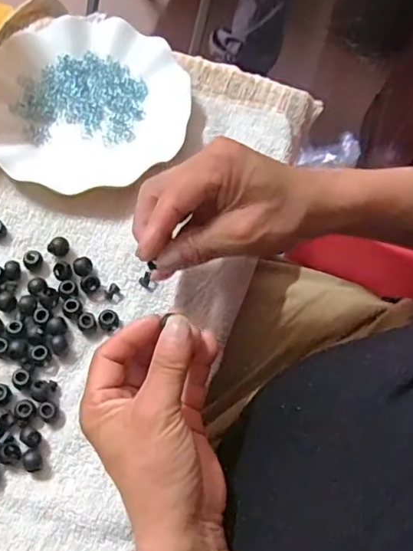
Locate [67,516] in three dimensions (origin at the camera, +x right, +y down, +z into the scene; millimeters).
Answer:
(-92, 159, 324)

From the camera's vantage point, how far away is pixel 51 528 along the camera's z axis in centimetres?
32.2

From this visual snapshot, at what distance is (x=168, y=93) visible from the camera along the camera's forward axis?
48.0 cm

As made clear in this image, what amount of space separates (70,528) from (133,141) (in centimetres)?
31.7

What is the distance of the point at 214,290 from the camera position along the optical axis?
1.366 feet

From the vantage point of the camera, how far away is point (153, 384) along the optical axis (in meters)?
0.301

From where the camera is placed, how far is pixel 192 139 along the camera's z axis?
46.4cm

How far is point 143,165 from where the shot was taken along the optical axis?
0.438 m

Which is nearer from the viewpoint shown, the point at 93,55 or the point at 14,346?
the point at 14,346

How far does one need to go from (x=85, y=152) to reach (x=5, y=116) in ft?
0.252

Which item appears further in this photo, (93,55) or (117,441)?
(93,55)

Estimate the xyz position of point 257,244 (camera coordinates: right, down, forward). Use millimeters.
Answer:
(29, -18, 353)

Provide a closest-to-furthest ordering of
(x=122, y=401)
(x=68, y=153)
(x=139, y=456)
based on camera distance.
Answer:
(x=139, y=456), (x=122, y=401), (x=68, y=153)

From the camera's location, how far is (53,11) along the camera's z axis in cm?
52.6

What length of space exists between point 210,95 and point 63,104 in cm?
13.2

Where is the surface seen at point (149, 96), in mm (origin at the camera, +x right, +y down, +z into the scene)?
(-54, -157, 485)

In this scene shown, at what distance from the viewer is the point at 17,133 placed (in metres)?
0.451

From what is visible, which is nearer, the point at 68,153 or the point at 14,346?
the point at 14,346

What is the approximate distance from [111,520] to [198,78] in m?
0.387

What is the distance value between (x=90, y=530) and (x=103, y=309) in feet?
0.523

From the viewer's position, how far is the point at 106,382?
0.323 m

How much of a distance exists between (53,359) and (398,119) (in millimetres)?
819

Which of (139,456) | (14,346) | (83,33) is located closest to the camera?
(139,456)
